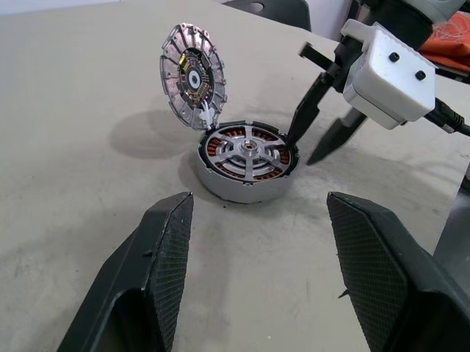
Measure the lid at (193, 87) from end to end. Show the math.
Actual size ≈ 8.1 cm
Opposite edges: (186, 23), (199, 129)
Size in the image = √((199 − 186)² + (129 − 23)²) = 107 px
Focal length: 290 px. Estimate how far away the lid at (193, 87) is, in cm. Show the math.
Distance from the camera = focal length × actual size ÷ size in the image = 290 × 8.1 ÷ 107 = 22.0 cm
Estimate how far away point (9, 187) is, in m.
0.23
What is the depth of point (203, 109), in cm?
24.6
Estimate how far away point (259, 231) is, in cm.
22.7
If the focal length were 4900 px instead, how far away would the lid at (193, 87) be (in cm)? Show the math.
Distance from the camera = focal length × actual size ÷ size in the image = 4900 × 8.1 ÷ 107 = 370.9 cm
